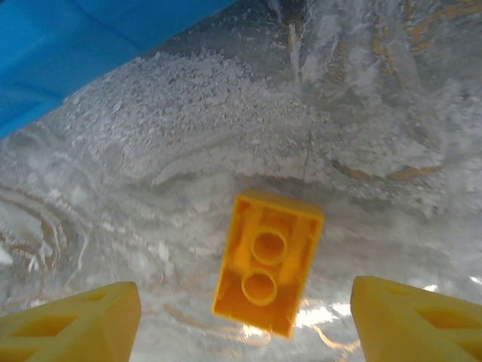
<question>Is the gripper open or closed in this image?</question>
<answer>The gripper is open.</answer>
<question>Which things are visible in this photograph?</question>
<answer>Toy brick, blue object, gripper fingers, marbled surface</answer>
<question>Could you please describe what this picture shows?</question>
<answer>An orange-yellow toy brick lies with its hollow underside facing up on a grey, marbled surface, with two yellow gripper fingers at the lower edge and a blue object in the upper left corner.</answer>
